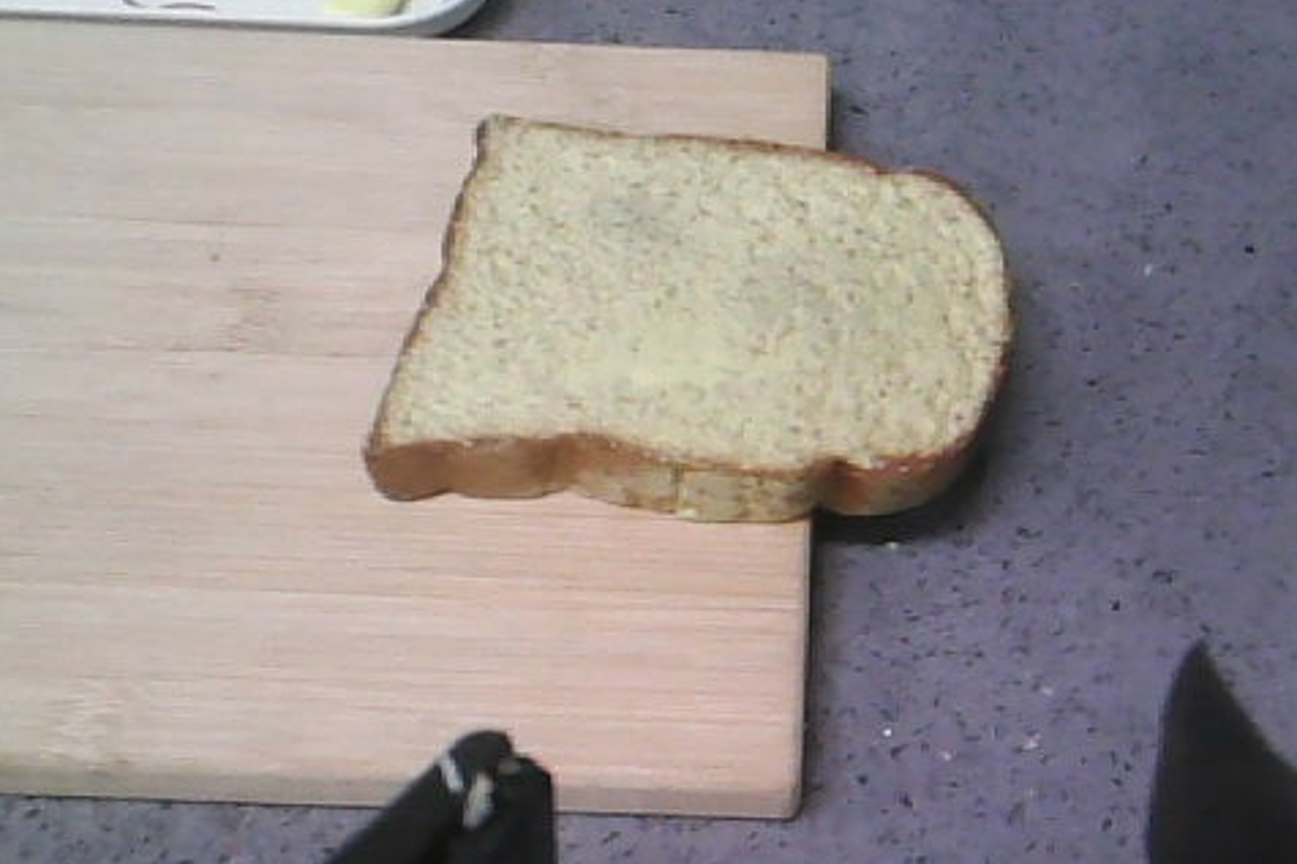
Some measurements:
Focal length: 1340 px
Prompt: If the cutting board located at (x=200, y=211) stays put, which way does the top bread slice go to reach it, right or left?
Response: left

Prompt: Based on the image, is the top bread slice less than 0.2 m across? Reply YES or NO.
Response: YES

